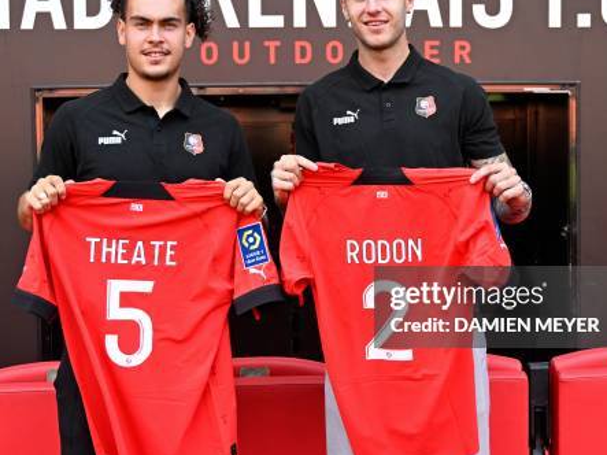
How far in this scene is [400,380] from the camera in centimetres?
257

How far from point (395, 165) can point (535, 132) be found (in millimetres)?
2521

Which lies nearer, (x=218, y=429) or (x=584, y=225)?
(x=218, y=429)

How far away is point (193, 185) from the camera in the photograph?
8.14 feet

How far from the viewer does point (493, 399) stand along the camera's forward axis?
10.4 ft

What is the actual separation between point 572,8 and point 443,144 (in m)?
2.13

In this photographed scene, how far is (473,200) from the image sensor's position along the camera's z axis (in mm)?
2506

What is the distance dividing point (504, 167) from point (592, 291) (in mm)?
2227

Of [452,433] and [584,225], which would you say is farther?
[584,225]

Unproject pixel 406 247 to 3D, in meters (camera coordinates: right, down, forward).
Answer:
(0.30, 0.06, 2.59)

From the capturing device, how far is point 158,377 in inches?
98.5

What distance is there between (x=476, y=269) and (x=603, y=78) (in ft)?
7.46

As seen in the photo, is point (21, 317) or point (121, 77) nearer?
point (121, 77)

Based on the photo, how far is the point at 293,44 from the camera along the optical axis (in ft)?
14.1

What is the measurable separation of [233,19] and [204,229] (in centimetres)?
202

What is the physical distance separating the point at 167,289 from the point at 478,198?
0.93 m

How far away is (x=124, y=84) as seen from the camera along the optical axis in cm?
257

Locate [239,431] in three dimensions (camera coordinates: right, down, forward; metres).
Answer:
(-0.23, 0.72, 3.15)

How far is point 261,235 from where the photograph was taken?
8.36 feet

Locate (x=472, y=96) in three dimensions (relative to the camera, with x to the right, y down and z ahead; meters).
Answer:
(0.49, -0.38, 2.58)

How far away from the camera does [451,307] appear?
2584 mm
